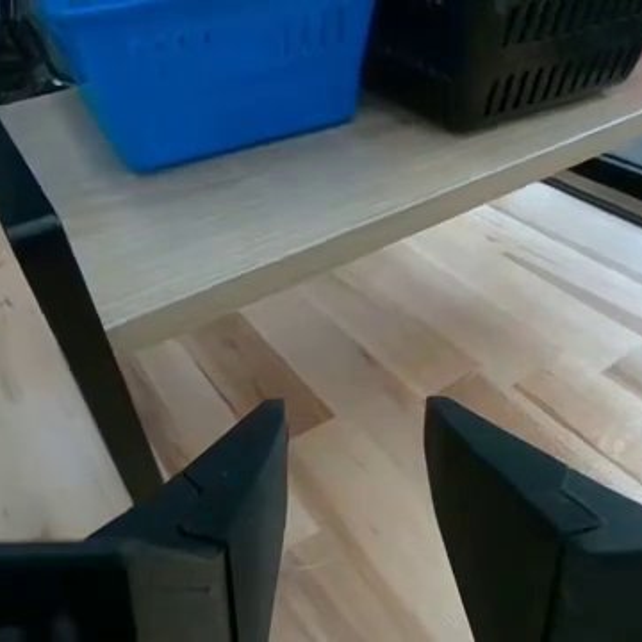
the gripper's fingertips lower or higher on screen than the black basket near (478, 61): lower
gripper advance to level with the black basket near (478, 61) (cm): 11.6
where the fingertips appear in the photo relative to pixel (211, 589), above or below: above
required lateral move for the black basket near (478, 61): right
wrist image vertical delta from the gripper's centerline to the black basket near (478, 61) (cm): up by 7.0
